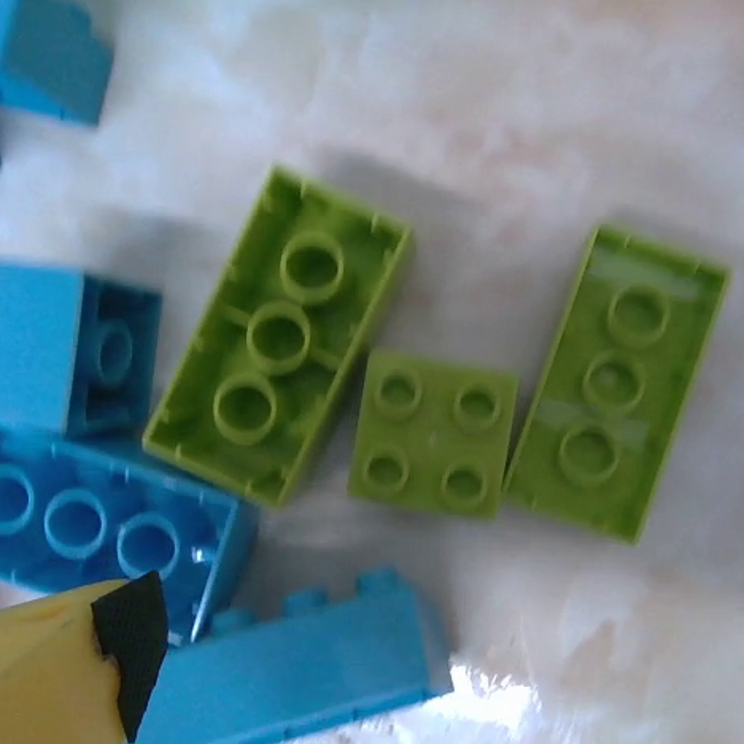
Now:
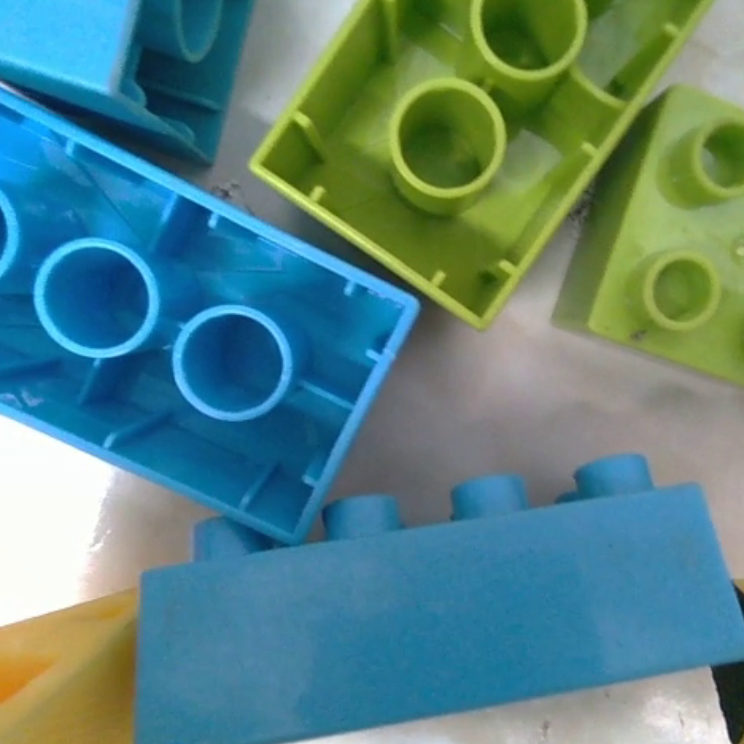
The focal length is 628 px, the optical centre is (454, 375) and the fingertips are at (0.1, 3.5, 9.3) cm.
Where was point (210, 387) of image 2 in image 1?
[137, 561]
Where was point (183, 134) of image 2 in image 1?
[119, 418]
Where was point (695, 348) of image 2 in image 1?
[413, 498]
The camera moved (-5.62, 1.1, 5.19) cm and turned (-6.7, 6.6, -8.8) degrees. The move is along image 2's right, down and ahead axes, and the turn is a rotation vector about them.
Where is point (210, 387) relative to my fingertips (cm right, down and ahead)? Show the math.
Match in image 1: (137, 561)
Lens distortion: small
With the camera's turn undone = (137, 561) rotated by (6.7, -6.6, 8.8) degrees = (28, 436)
Shift in x = 28 − 210 = -182 px
Pixels from centre = 28 − 454 = -426 px
Depth = (focal length × move right − pixels from centre × move ahead) ÷ shift = (628 × (-5.62) − (-426) × 5.19) ÷ (-182) = (-3529.36 − (-2210.94)) ÷ (-182) = -1318.42 ÷ (-182) = 7.2 cm
Right of the camera = (x − centre x) × depth ÷ focal length = (210 − 454) × 7.2 ÷ 628 = -2.8 cm
Down from the camera = (y − centre y) × depth ÷ focal length = (387 − 375) × 7.2 ÷ 628 = 0.1 cm
From the fingertips = (right, down, depth) − fingertips = (-2.8, 0.1, 7.2) − (0.1, 3.5, 9.3) = (-2.9, -3.4, -2.1) cm
Would closing now pinch that exact spot? no
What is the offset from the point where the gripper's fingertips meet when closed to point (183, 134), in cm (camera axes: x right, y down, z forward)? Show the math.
Match in image 1: (119, 418)
Lens distortion: small
With the camera's turn undone = (119, 418) rotated by (6.7, -6.6, 8.8) degrees = (21, 284)
Shift in x = 21 − 183 = -162 px
Pixels from centre = 21 − 454 = -433 px
Depth = (focal length × move right − pixels from centre × move ahead) ÷ shift = (628 × (-5.62) − (-433) × 5.19) ÷ (-162) = (-3529.36 − (-2247.27)) ÷ (-162) = -1282.09 ÷ (-162) = 7.9 cm
Right of the camera = (x − centre x) × depth ÷ focal length = (183 − 454) × 7.9 ÷ 628 = -3.4 cm
Down from the camera = (y − centre y) × depth ÷ focal length = (134 − 375) × 7.9 ÷ 628 = -3.0 cm
From the fingertips = (right, down, depth) − fingertips = (-3.4, -3.0, 7.9) − (0.1, 3.5, 9.3) = (-3.5, -6.5, -1.4) cm
Would closing now pinch that exact spot? no
